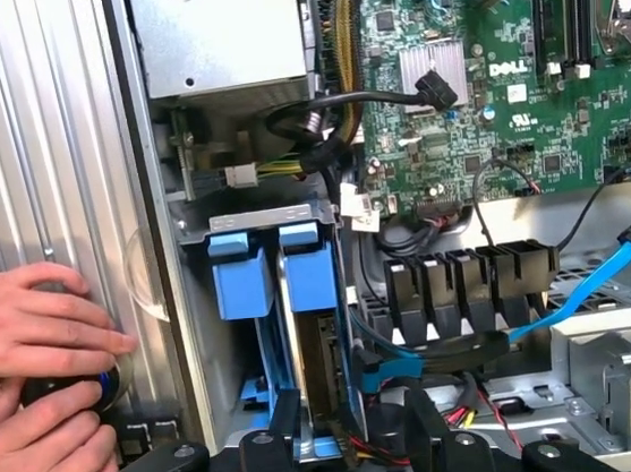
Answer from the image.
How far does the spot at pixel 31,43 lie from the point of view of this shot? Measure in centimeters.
33.4
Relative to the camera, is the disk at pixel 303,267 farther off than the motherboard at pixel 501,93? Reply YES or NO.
NO
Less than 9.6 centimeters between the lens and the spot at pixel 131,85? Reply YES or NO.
NO
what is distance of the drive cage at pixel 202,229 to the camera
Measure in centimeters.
21.5
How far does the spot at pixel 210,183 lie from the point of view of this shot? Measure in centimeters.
20.5
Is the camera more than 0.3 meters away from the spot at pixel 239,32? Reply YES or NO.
NO
